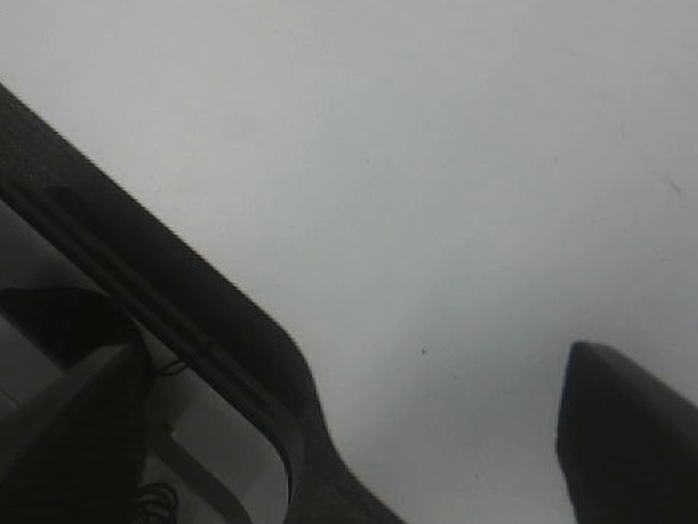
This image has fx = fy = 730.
Of the surface at (293,431) and the surface at (406,493), the one with the larger depth is the surface at (293,431).
Relative to the camera, the surface at (158,337) sits at a depth of 804 millimetres.
In terms of distance to the camera, between the surface at (660,171) and the surface at (243,412) the larger belongs to the surface at (243,412).
The photo places the surface at (211,75) at a depth of 295 millimetres.
